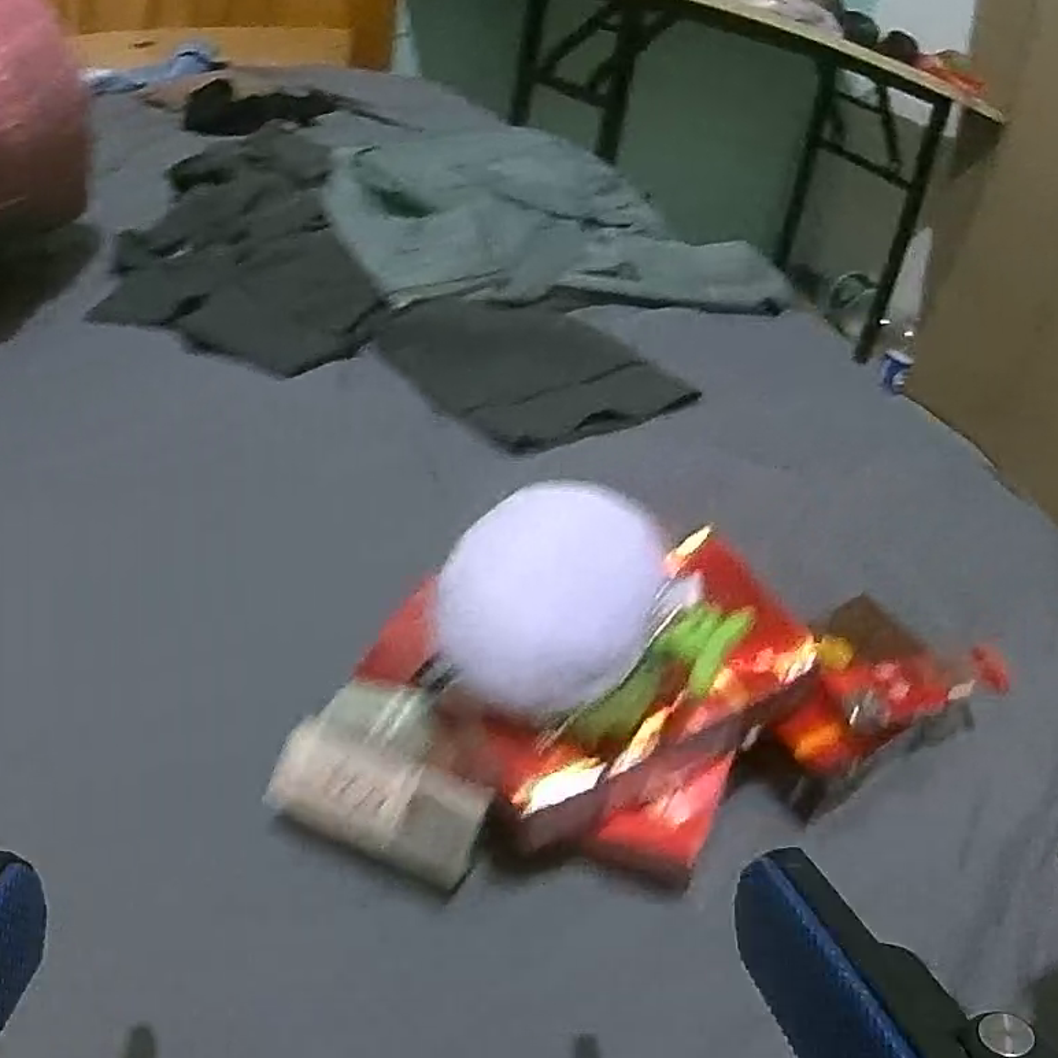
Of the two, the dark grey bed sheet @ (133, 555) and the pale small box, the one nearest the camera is the pale small box.
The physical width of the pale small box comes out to 0.06 metres.
